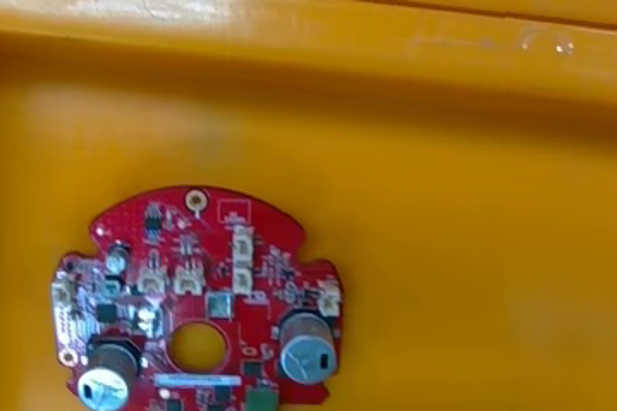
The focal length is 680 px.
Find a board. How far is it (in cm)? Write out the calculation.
Pixel: (198, 324)
Edges: (55, 314), (341, 314)
Size in pixels = 341 - 55 = 286 px
Real size ≈ 9.0 cm
Depth = focal length · real size / size in pixels = 680 · 9.0 / 286 = 21.4 cm
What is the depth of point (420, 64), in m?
0.15
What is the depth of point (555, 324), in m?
0.22
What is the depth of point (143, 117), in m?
0.21
